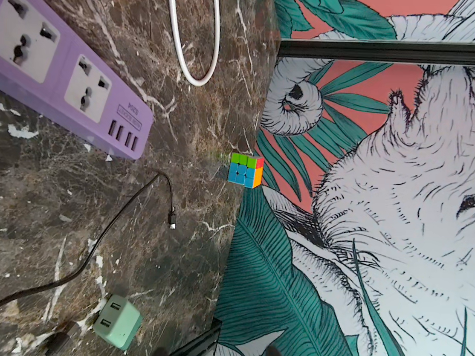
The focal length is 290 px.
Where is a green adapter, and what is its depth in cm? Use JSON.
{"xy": [118, 320], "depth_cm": 30.6}
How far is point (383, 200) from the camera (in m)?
0.677
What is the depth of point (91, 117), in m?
0.214
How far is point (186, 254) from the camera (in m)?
0.483
